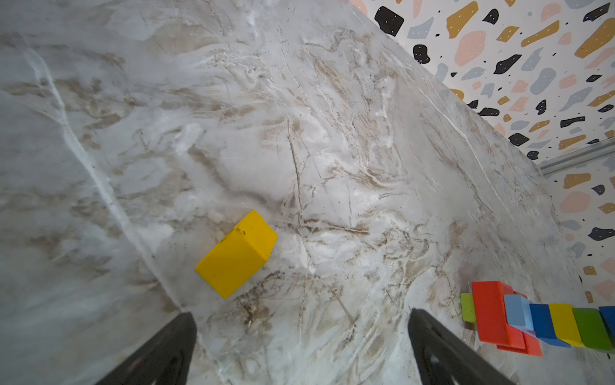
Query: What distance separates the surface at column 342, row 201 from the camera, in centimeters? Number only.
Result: 22.7
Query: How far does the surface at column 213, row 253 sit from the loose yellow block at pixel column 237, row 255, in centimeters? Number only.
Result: 1.7
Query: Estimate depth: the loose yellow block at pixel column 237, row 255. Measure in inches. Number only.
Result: 5.5
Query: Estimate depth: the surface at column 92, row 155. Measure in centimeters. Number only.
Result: 13.8
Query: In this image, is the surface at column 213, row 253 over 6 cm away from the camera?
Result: Yep
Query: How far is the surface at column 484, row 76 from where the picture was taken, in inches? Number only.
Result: 19.0
